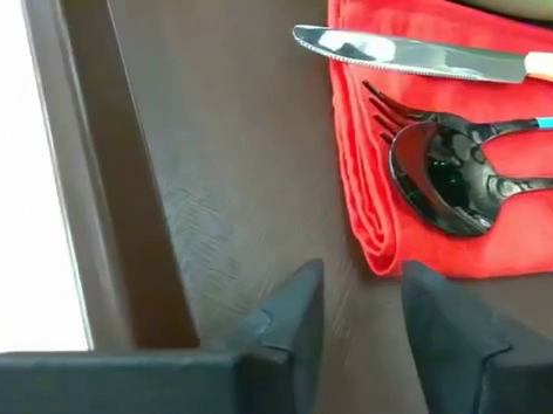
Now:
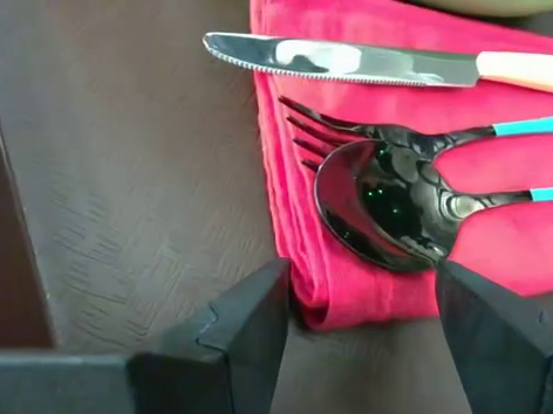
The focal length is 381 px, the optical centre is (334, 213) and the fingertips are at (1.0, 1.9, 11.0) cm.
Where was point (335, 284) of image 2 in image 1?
[401, 238]
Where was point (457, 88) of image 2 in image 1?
[505, 83]
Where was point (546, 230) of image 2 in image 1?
out of view
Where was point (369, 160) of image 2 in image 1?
[432, 139]
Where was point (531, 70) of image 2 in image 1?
out of view
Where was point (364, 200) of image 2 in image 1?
[428, 170]
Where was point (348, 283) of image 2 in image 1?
[411, 238]
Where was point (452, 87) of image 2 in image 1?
[501, 82]
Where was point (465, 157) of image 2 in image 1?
[509, 145]
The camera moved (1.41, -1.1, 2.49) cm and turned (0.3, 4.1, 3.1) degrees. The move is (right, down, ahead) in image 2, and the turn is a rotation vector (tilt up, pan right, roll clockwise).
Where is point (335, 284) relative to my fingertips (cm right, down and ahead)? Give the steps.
Same point in image 1: (401, 238)
Lens distortion: small
Without the rotation = (401, 238) rotated by (-0.3, -4.1, -3.1) degrees = (375, 237)
Parallax in y = 237 − 284 = -47 px
Pixels from centre = 237 − 213 = 24 px
Depth = (focal length × move down − pixels from centre × move ahead) / parallax = (381 × (-1.1) − 24 × 2.49) / (-47) = (-419.1 − 59.76) / (-47) = -478.86 / (-47) = 10.2 cm
Right of the camera = (x − centre x) × depth / focal length = (335 − 334) × 10.2 / 381 = 0.0 cm
Down from the camera = (y − centre y) × depth / focal length = (284 − 213) × 10.2 / 381 = 1.9 cm
Offset = (right, down, depth) − fingertips = (0.0, 1.9, 10.2) − (1.0, 1.9, 11.0) = (-1.0, 0.0, -0.8) cm
If I closed now, would that point be between the fingertips? yes
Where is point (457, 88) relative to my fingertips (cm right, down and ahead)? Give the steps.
Same point in image 1: (505, 83)
Lens distortion: small, but the parallax is too slight for a reliable depth
Estimated depth ≈ 15.0 cm
Right of the camera = (x − centre x) × depth / focal length = (457 − 334) × 15.0 / 381 = 4.8 cm
Down from the camera = (y − centre y) × depth / focal length = (88 − 213) × 15.0 / 381 = -4.9 cm
Offset = (right, down, depth) − fingertips = (4.8, -4.9, 15.0) − (1.0, 1.9, 11.0) = (3.8, -6.8, 4.0) cm
If I closed now, would that point be between the fingertips? no
